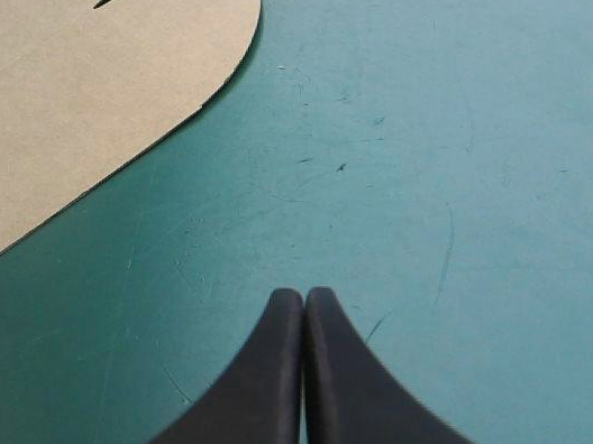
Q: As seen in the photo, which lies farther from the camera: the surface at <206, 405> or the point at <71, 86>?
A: The point at <71, 86>
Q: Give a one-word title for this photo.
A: Scratches
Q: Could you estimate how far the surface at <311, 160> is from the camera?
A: Around 27.2 cm
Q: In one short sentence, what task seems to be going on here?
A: No clear task can be made out, as the gripper isn't holding anything in view.
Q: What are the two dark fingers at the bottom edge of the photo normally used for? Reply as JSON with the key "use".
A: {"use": "gripping and picking up objects"}
